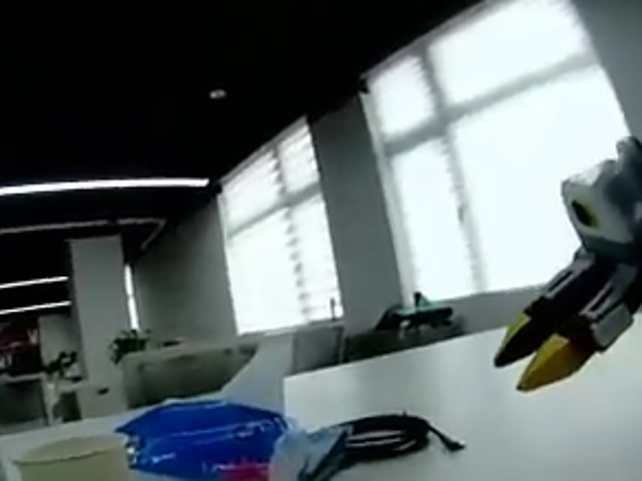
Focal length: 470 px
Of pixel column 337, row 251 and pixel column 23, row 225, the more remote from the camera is pixel column 23, row 225.
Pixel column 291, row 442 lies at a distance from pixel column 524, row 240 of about 259 cm.
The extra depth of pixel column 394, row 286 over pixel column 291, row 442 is 300 cm.
